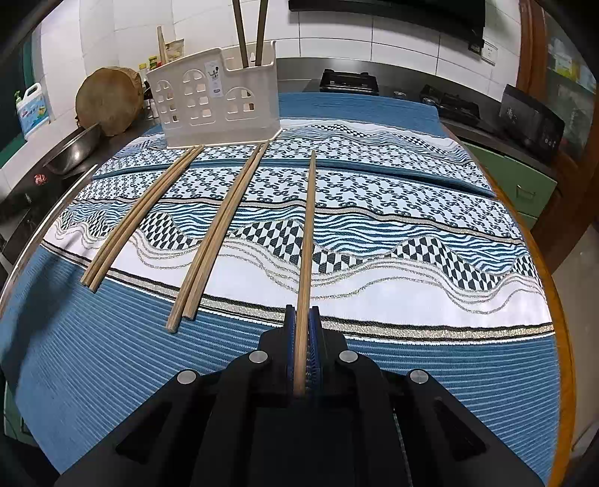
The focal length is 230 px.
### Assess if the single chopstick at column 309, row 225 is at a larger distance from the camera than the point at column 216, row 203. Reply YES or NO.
NO

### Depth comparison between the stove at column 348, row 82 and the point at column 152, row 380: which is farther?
The stove at column 348, row 82

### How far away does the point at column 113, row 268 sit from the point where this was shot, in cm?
16.0 centimeters

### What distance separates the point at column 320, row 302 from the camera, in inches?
5.4 inches

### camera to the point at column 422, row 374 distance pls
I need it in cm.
6.2 centimeters

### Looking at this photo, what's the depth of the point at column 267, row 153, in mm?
257 millimeters

